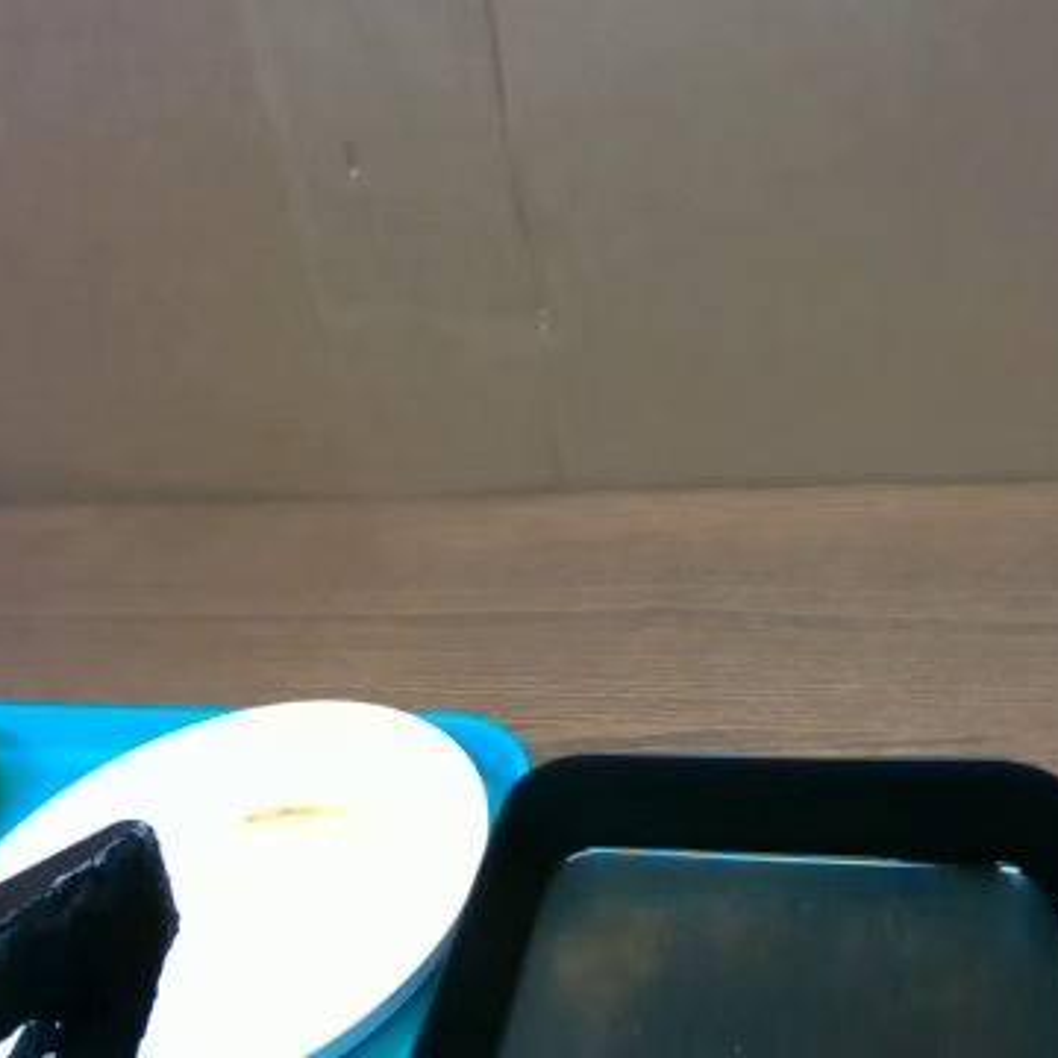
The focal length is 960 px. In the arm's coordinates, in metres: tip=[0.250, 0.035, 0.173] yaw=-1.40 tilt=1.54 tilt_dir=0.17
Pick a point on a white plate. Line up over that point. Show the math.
White plate: at (263, 839)
Spot straight below the gripper: below the image
Offset right in the image: about -0.158 m
Offset up in the image: about 0.207 m
Image right, in the arm's axes = (cos(yaw), sin(yaw)) = (cos(-1.40), sin(-1.40)) = (0.170, -0.985)
Image up, in the arm's axes = (-sin(yaw), cos(yaw)) = (0.985, 0.170)
Move = offset right * image right + offset up * image up = -0.158 * (0.170, -0.985) + 0.207 * (0.985, 0.170) = (0.177, 0.191) m
Goal = tip + move = (0.250, 0.035) + (0.177, 0.191) = (0.427, 0.226) m
Distance to move = sqrt(0.177^2 + 0.191^2) = 0.260 m
Lined up to begin with (within 0.02 m)? 0.260 >= 0.02, so no
